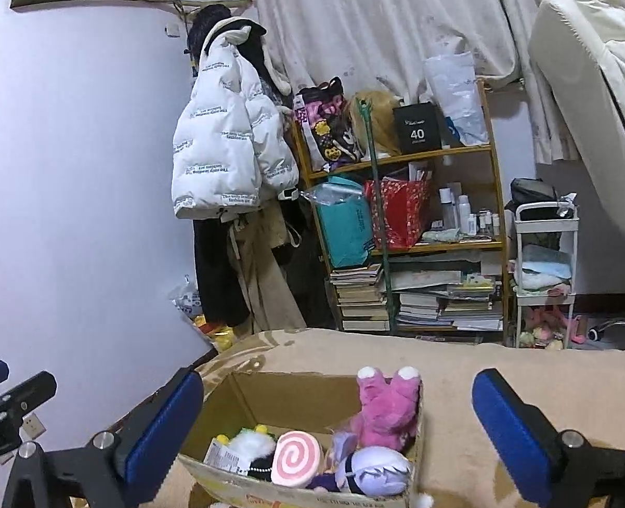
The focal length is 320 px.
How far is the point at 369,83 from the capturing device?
116.4 centimetres

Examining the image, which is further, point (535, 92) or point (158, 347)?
point (158, 347)

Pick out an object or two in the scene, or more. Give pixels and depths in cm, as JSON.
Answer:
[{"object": "cardboard box", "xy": [309, 503], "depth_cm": 21.5}, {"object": "pink swirl cushion", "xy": [298, 458], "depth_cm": 29.6}, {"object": "pink plush", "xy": [389, 414], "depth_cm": 27.5}, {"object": "purple-and-white plush", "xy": [379, 469], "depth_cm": 20.3}, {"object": "white fluffy toy", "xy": [249, 448], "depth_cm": 30.0}]

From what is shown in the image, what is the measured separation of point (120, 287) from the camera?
113.7 centimetres

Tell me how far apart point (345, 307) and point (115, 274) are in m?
0.96

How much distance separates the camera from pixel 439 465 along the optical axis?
0.960 feet

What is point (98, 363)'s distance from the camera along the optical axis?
1.02 m

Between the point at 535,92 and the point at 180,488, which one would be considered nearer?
the point at 180,488

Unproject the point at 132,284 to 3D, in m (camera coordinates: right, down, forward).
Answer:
(-0.749, 0.111, 1.182)

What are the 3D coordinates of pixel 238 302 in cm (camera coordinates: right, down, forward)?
(-30.1, 19.3, 127.5)

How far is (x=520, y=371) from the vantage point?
0.39 m

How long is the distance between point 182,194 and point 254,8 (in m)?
1.14

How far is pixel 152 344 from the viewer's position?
48.17 inches

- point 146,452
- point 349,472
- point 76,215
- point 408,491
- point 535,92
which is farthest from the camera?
point 76,215

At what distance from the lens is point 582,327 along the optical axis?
0.92 m

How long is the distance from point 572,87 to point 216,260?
52.27 inches

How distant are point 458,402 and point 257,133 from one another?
991mm

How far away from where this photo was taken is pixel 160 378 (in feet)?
4.05
